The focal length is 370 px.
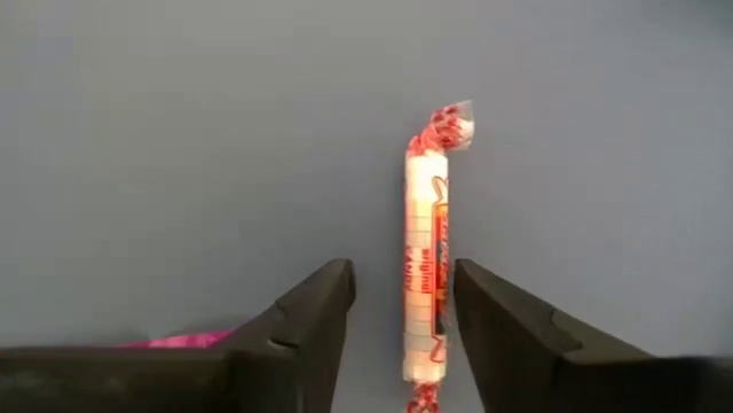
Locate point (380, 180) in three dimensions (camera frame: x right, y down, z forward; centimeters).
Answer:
(0.3, -0.8, 10.4)

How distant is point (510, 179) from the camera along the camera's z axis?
0.360 ft

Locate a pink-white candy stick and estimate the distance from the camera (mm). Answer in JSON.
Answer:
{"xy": [425, 275], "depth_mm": 92}

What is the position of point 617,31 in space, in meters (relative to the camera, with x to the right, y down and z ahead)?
(0.077, -0.055, 0.114)

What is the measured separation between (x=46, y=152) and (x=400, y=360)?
0.353 ft

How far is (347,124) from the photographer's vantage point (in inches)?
4.05

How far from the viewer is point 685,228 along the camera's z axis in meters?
0.118

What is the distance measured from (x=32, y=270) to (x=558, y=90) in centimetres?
15.2

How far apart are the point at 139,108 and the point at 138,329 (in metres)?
0.057

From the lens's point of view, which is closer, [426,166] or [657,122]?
[426,166]

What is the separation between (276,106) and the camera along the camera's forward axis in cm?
10.0

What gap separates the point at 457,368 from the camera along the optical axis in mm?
109

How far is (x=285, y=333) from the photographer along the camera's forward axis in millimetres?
62

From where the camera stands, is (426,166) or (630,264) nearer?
(426,166)

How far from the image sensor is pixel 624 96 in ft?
0.376

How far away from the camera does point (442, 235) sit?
0.305 feet

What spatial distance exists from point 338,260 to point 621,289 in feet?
0.293
